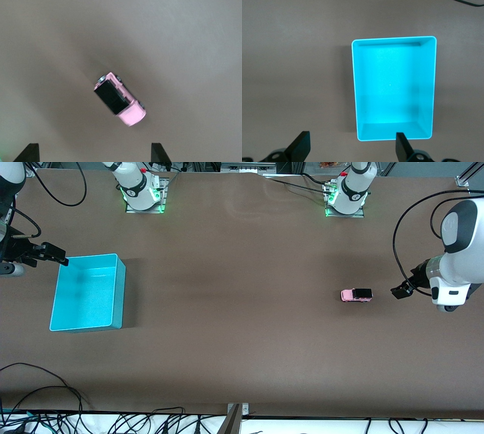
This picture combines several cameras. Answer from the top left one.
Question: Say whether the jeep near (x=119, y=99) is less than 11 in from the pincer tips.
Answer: Yes.

